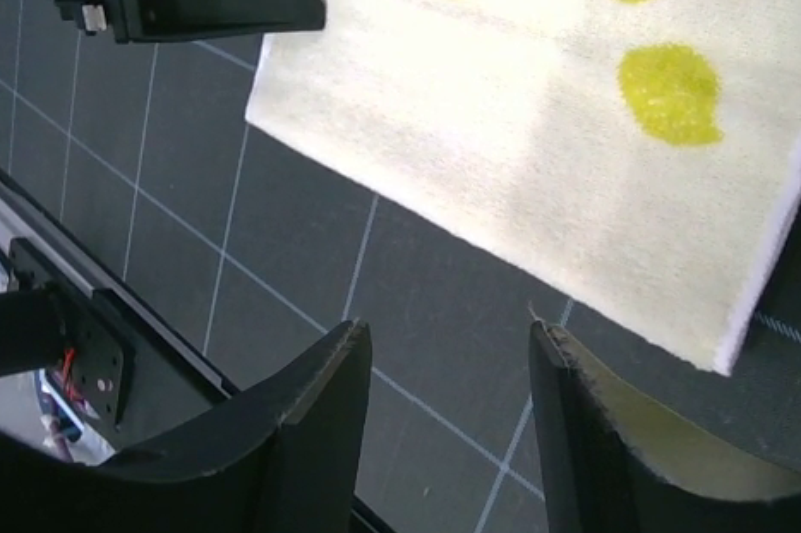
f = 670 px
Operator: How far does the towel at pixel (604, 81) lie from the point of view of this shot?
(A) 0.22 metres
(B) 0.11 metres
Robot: A
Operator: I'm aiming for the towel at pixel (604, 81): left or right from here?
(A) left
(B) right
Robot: B
